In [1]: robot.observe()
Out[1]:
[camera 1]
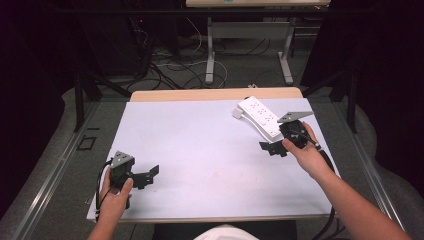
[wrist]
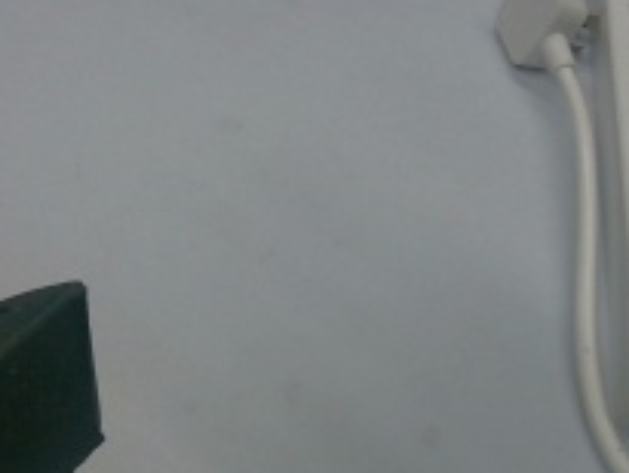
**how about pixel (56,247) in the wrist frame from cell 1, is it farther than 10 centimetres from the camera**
yes

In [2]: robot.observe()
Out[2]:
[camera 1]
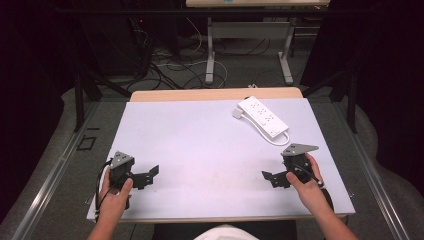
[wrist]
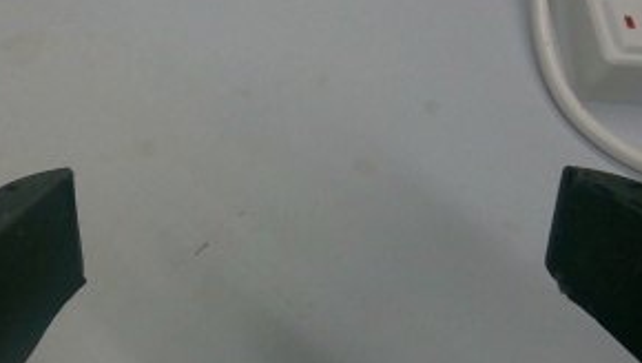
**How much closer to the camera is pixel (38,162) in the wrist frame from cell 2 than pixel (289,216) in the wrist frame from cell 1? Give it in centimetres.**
7.8 centimetres

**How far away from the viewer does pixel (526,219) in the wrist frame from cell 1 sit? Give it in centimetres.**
25.6 centimetres

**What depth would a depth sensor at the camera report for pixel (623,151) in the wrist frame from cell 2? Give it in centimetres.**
19.9 centimetres

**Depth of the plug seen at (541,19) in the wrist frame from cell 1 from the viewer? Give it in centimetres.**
27.8 centimetres

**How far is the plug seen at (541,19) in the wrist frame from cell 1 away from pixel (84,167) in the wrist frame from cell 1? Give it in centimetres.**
20.0 centimetres

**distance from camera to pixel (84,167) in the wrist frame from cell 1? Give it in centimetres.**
28.1 centimetres

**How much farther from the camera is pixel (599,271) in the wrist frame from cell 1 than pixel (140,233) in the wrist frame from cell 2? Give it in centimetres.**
5.7 centimetres

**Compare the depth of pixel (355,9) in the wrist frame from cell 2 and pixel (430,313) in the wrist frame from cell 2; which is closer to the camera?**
pixel (430,313) in the wrist frame from cell 2

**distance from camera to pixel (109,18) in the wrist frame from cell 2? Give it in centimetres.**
22.2 centimetres

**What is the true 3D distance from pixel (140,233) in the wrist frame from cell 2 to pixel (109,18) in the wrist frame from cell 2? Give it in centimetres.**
11.6 centimetres

